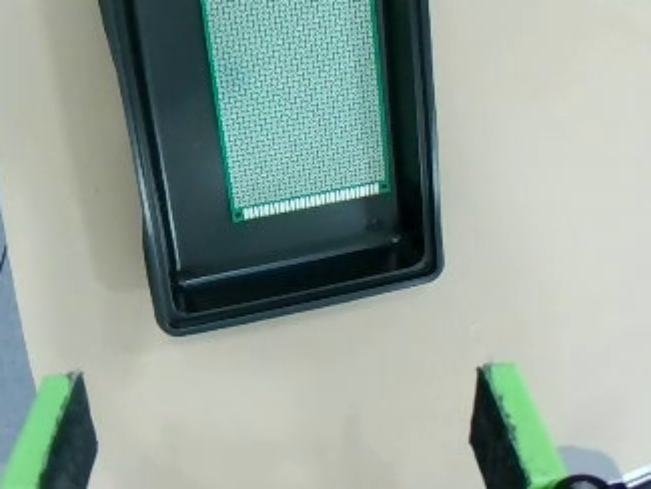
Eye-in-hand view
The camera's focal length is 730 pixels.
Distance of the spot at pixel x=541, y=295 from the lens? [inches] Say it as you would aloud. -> sixteen inches
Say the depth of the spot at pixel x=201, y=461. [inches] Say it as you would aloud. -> fifteen inches
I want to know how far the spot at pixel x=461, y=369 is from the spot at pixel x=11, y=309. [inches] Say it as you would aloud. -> forty-one inches
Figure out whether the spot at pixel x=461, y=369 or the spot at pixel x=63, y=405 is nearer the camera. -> the spot at pixel x=63, y=405
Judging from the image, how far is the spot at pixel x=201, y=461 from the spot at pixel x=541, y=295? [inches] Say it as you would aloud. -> nine inches
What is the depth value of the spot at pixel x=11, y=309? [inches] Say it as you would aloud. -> forty-eight inches
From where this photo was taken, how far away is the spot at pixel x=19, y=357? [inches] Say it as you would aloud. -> fifty inches
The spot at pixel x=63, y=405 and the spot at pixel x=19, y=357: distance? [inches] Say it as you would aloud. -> fifty inches
